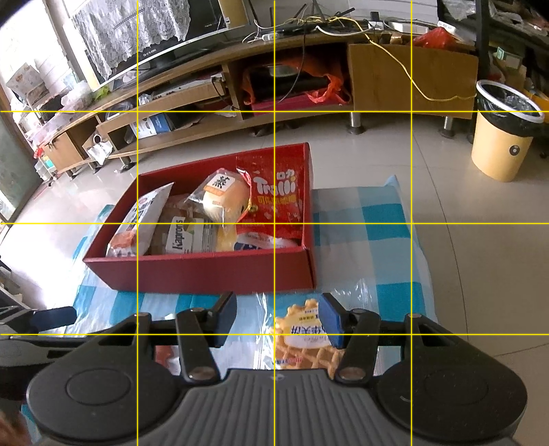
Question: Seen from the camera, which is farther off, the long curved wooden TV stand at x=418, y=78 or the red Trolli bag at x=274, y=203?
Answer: The long curved wooden TV stand, by depth.

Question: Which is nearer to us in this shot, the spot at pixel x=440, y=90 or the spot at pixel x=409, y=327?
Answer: Looks like the spot at pixel x=409, y=327.

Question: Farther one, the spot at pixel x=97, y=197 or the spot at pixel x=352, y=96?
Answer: It's the spot at pixel x=97, y=197.

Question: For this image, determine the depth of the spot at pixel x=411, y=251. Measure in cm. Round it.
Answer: I'd say 26 cm.

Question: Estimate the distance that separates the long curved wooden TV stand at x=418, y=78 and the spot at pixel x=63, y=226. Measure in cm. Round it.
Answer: It comes to 172 cm.

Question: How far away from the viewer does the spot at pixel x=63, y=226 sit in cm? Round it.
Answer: 104 cm or so.

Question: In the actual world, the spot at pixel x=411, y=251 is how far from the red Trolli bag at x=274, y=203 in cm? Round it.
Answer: They're about 16 cm apart.

